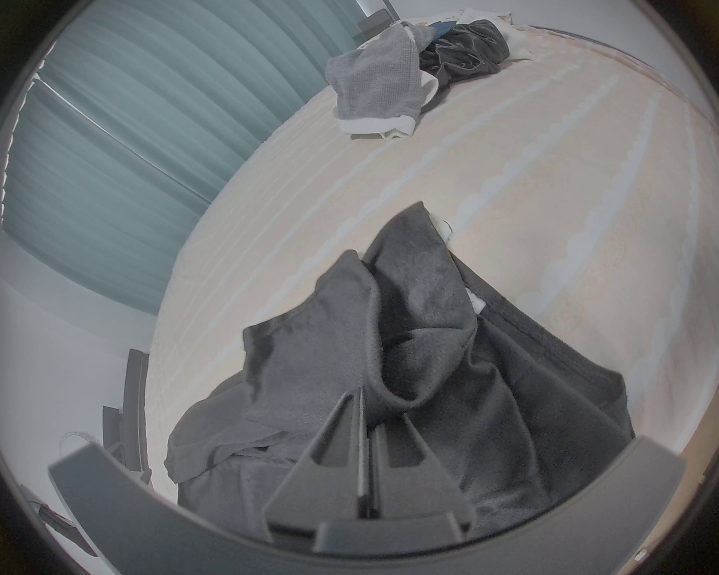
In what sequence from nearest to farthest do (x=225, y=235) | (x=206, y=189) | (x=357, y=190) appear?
(x=357, y=190)
(x=225, y=235)
(x=206, y=189)

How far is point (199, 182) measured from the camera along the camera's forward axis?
1.072 metres

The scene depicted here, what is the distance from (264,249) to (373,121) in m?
0.237

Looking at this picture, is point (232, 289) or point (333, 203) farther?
point (232, 289)

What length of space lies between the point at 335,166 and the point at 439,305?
0.251m

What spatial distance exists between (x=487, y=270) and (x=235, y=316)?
0.969 ft

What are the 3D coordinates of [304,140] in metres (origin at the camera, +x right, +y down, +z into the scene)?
(-0.133, -0.356, 0.403)

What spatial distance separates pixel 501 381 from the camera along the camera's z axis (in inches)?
3.25

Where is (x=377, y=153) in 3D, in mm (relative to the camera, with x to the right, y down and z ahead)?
(22, -169, 220)

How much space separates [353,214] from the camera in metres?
0.195

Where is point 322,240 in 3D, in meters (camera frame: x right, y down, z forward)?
(-0.040, -0.050, 0.206)

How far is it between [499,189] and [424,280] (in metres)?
0.097

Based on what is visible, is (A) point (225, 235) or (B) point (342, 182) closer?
(B) point (342, 182)

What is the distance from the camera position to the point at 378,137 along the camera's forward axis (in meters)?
0.237

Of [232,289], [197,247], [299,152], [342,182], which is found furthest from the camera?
[197,247]

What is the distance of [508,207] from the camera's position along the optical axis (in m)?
0.115

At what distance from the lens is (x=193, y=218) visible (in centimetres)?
121.7

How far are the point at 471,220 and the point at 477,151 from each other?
8.5 centimetres

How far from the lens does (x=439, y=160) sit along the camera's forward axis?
164 mm

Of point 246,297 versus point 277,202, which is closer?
point 246,297

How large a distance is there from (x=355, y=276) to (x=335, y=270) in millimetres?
24

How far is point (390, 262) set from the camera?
141 millimetres

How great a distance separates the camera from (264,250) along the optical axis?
273 mm
